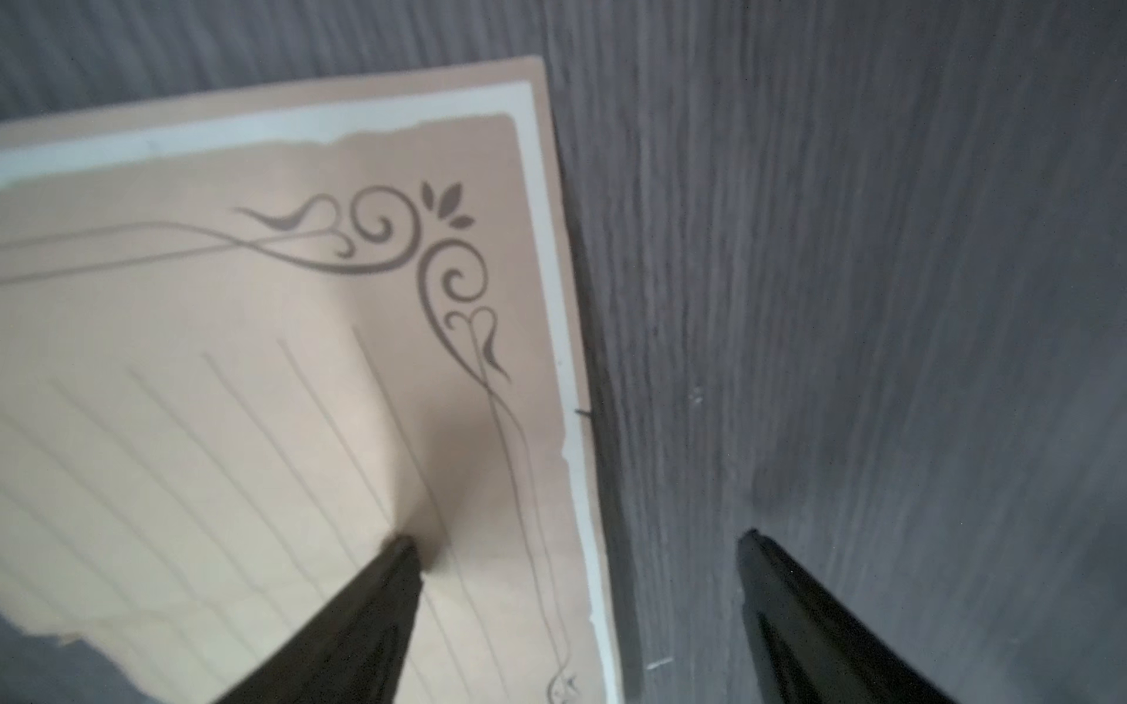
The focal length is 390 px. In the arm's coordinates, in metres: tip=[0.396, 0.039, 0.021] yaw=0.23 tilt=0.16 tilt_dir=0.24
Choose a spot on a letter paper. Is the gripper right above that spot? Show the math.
Letter paper: pixel (245, 427)
Spot straight below the gripper: (573, 558)
Error right in the picture ≈ -0.059 m
Error up in the picture ≈ 0.043 m
Picture right, in the arm's axes = (cos(yaw), sin(yaw)) = (cos(0.23), sin(0.23)) = (0.974, 0.228)
Picture up, in the arm's axes = (-sin(yaw), cos(yaw)) = (-0.228, 0.974)
Move = error right × picture right + error up × picture up = -0.059 × (0.974, 0.228) + 0.043 × (-0.228, 0.974) = (-0.067, 0.028) m
New position = tip + move = (0.396, 0.039) + (-0.067, 0.028) = (0.329, 0.067) m
Length of the move = √((-0.067)² + 0.028²) = 0.073 m
Lined up (within 0.02 m)? 0.073 ≥ 0.02, so no
